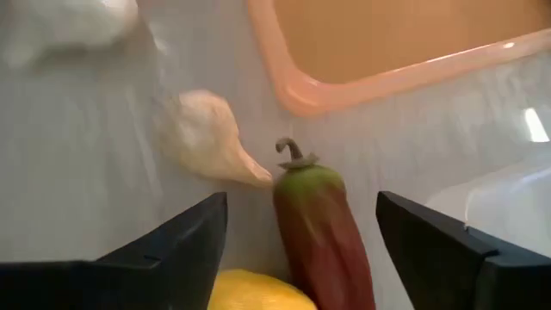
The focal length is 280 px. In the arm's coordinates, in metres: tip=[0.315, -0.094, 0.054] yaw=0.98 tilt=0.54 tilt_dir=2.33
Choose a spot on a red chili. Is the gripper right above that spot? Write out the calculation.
Red chili: at (320, 225)
Going straight down, the gripper lands at: (290, 203)
Offset right in the image ≈ 0.015 m
Offset up in the image ≈ -0.012 m
Image right, in the arm's axes = (cos(yaw), sin(yaw)) = (cos(0.98), sin(0.98)) = (0.557, 0.830)
Image up, in the arm's axes = (-sin(yaw), cos(yaw)) = (-0.830, 0.557)
Move = offset right × image right + offset up × image up = 0.015 × (0.557, 0.830) + (-0.012) × (-0.830, 0.557) = (0.018, 0.006) m
New position = tip + move = (0.315, -0.094) + (0.018, 0.006) = (0.333, -0.088) m
Length of the move = √(0.018² + 0.006²) = 0.019 m
Lined up (within 0.02 m)? 0.019 < 0.02, so yes
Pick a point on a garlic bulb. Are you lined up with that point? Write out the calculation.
Garlic bulb: at (205, 139)
Going straight down, the gripper lands at: (290, 203)
Offset right in the image ≈ -0.044 m
Offset up in the image ≈ 0.030 m
Image right, in the arm's axes = (cos(yaw), sin(yaw)) = (cos(0.98), sin(0.98)) = (0.557, 0.830)
Image up, in the arm's axes = (-sin(yaw), cos(yaw)) = (-0.830, 0.557)
Move = offset right × image right + offset up × image up = -0.044 × (0.557, 0.830) + 0.030 × (-0.830, 0.557) = (-0.049, -0.020) m
New position = tip + move = (0.315, -0.094) + (-0.049, -0.020) = (0.266, -0.114) m
Length of the move = √((-0.049)² + (-0.020)²) = 0.053 m
Lined up (within 0.02 m)? 0.053 ≥ 0.02, so no
